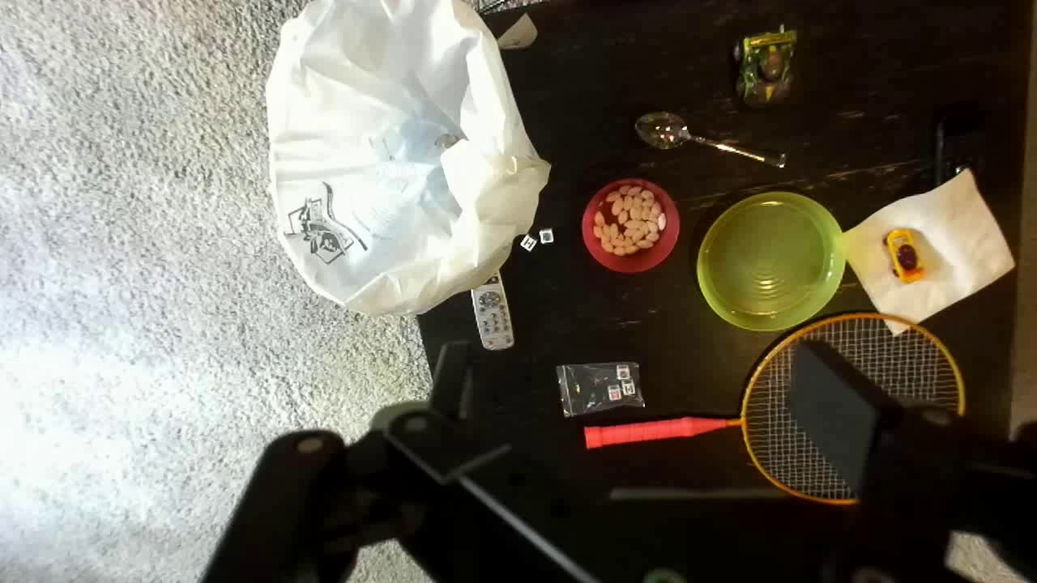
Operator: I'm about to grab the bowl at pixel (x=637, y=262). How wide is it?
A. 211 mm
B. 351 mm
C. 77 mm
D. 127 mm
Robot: D
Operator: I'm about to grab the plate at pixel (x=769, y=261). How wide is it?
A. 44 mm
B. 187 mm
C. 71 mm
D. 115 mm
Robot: B
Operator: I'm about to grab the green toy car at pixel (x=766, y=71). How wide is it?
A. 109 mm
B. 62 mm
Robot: B
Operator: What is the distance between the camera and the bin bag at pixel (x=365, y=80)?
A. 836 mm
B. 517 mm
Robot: B
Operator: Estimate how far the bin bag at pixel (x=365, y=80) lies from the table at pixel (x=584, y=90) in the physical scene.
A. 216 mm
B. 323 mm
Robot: B
